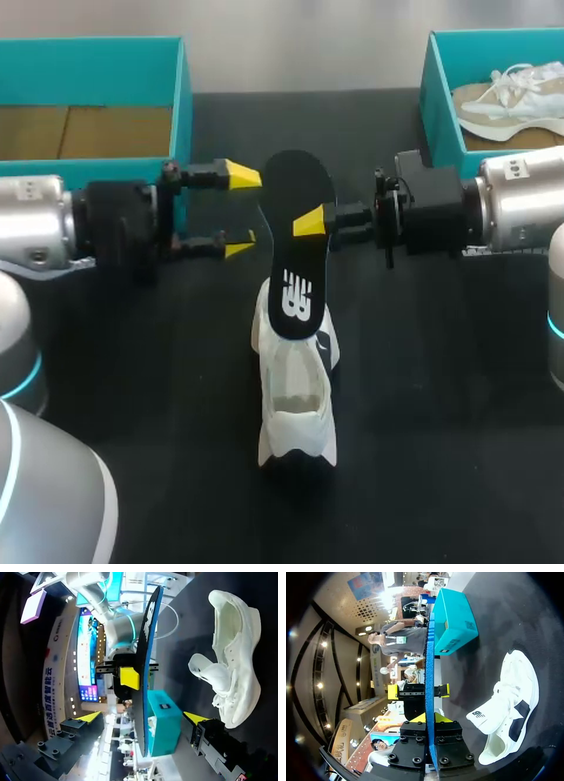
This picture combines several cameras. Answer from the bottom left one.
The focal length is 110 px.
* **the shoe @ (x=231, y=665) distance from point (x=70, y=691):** 279.3 inches.
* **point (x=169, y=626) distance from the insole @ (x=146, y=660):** 25.8 inches.
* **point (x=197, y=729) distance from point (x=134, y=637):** 14.2 inches.
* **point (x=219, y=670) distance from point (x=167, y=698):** 22.3 inches.
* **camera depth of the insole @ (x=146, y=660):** 4.4 inches.
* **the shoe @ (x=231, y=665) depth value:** 4.9 inches.
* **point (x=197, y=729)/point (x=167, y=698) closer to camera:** Point (x=197, y=729).
